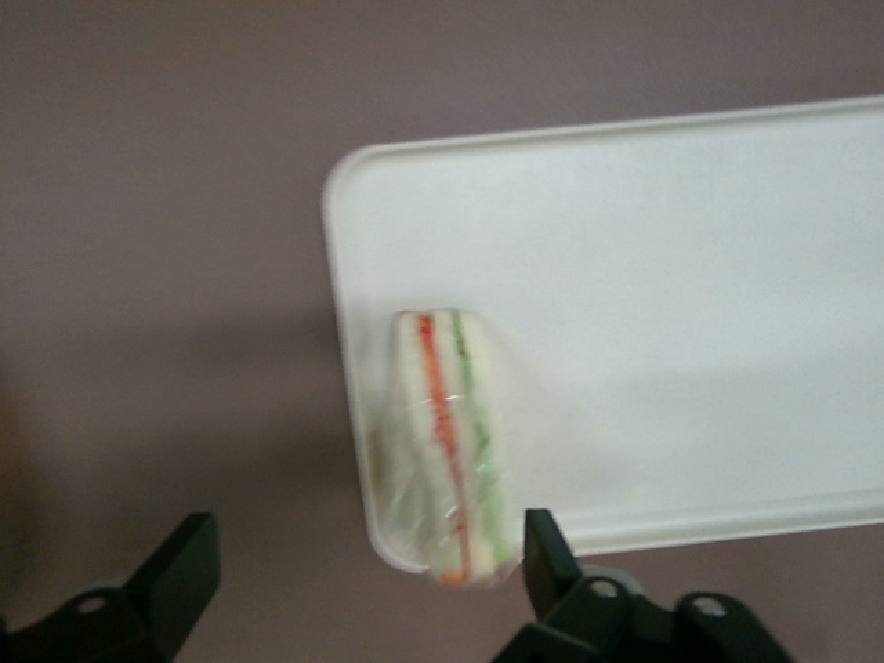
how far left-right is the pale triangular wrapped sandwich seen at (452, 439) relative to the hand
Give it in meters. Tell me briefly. Just about 0.016 m to the right.
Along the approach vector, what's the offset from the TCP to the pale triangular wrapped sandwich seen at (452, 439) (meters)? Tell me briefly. About 0.107 m, forward only.
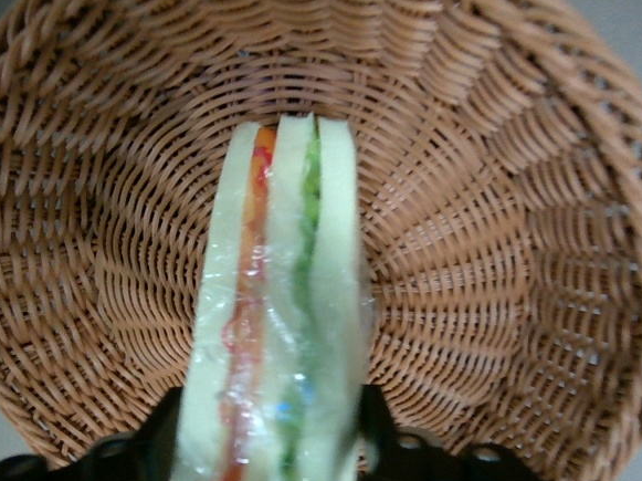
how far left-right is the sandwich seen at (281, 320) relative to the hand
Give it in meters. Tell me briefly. Just about 0.004 m to the left.
